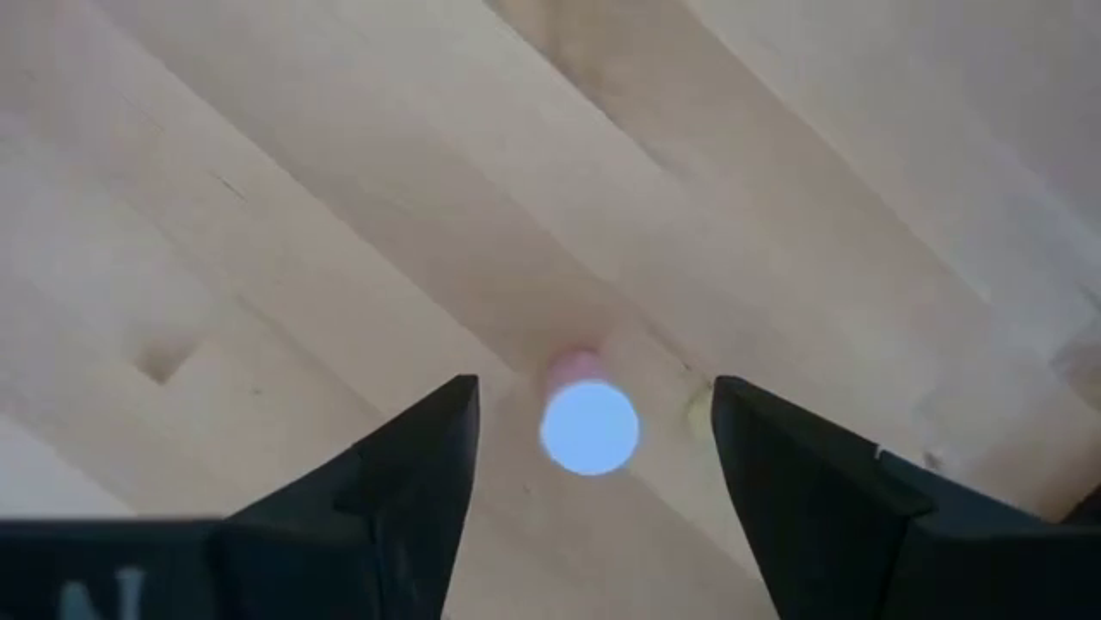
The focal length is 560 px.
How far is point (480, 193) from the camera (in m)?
0.211
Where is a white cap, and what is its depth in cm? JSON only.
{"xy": [589, 427], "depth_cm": 15.4}
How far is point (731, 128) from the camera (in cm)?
21.0
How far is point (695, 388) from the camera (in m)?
0.219
